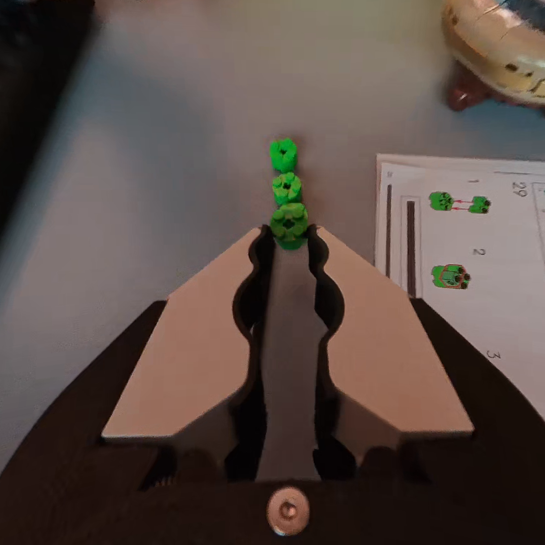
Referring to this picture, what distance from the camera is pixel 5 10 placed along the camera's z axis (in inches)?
10.05

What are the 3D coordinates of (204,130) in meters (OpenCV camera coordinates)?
(-0.042, -0.090, 0.227)

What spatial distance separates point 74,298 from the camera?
19.6 centimetres

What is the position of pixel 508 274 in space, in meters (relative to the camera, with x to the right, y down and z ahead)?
(0.117, 0.000, 0.171)

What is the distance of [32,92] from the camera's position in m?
0.231

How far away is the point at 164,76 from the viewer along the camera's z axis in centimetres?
24.8

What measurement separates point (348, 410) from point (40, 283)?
0.192m

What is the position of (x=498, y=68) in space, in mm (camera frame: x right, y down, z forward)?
(112, -101, 166)

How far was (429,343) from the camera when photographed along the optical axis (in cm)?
8.0

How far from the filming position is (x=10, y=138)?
0.719 ft

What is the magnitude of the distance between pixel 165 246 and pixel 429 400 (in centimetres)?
16.3

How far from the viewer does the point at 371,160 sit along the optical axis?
205 millimetres

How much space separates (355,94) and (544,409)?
0.197 meters

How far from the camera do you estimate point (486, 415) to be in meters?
0.065

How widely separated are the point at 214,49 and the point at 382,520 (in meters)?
0.286

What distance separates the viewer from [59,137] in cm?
23.8
